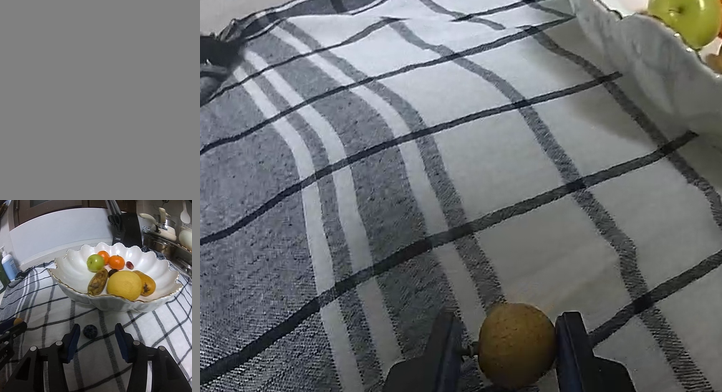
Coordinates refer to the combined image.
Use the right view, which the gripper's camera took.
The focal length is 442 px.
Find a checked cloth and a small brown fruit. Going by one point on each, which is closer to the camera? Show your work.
Checked cloth: at (369, 171), depth ~ 18.9 cm
Small brown fruit: at (517, 345), depth ~ 11.0 cm
Depths: 11.0 < 18.9
Closer: small brown fruit
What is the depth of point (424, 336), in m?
0.140
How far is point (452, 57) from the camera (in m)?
0.252
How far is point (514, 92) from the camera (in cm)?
22.9
